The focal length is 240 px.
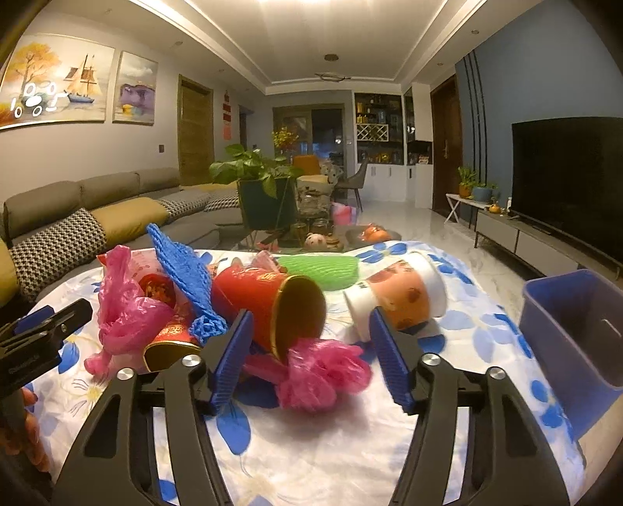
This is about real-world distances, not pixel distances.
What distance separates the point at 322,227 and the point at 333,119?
14.412 feet

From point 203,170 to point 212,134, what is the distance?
629 mm

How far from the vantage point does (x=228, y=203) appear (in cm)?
206.4

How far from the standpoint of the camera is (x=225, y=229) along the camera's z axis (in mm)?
1648

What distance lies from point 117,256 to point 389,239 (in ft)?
2.69

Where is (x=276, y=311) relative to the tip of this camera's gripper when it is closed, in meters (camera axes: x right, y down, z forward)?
(-0.023, -0.001, 0.019)

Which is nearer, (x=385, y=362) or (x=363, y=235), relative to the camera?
(x=385, y=362)

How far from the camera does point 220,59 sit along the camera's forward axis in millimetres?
2310

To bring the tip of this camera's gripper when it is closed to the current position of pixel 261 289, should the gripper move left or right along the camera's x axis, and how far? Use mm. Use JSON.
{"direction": "left", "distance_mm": 35}

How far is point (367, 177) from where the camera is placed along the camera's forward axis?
4623 millimetres

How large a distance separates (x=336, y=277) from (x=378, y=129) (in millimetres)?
4930

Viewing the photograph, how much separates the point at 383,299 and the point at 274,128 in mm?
5293

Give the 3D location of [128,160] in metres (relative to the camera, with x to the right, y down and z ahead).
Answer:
(-1.688, -0.877, 1.633)

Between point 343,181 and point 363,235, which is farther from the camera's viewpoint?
point 343,181

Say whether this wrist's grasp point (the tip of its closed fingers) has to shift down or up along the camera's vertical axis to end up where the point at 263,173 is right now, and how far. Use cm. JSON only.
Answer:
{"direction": "up", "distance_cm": 26.2}

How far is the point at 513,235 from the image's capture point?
1.36 m

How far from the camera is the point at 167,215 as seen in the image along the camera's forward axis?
1.64 metres

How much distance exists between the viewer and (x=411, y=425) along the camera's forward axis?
12.5 centimetres

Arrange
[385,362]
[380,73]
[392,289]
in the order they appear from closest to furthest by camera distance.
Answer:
1. [385,362]
2. [392,289]
3. [380,73]

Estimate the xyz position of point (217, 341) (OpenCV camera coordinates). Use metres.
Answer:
(-0.038, 0.035, 0.089)

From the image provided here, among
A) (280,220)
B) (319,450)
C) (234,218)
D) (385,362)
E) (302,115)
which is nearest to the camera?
(385,362)

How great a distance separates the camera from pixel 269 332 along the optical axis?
0.15 metres

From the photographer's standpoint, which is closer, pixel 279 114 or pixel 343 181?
pixel 343 181

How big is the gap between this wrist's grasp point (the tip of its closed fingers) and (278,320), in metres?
0.04

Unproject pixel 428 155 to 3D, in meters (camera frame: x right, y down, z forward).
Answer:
(2.207, -1.866, 3.854)

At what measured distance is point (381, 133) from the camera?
4.33 metres

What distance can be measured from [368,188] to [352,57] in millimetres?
2613
